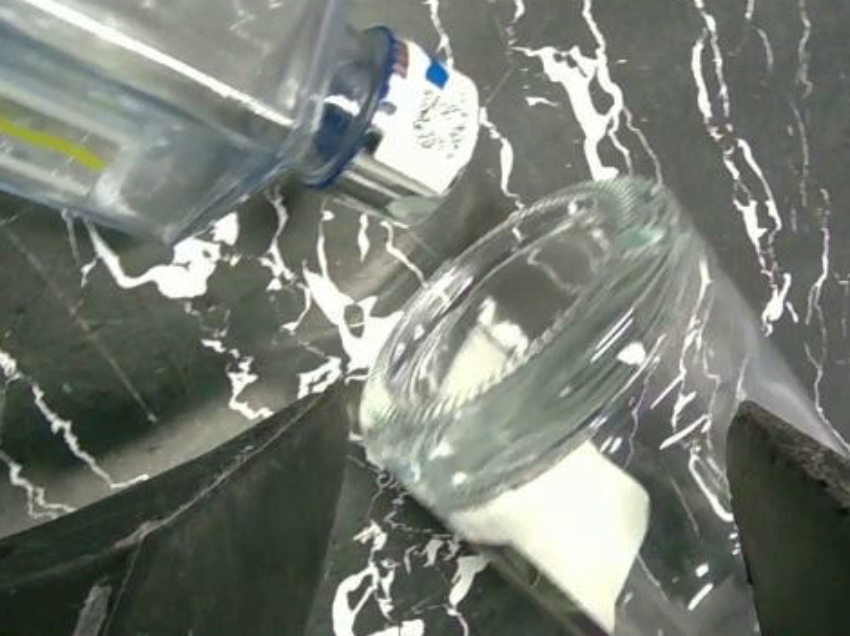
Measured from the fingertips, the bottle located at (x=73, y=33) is 9.3 cm away.
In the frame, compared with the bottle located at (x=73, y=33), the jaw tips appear lower.
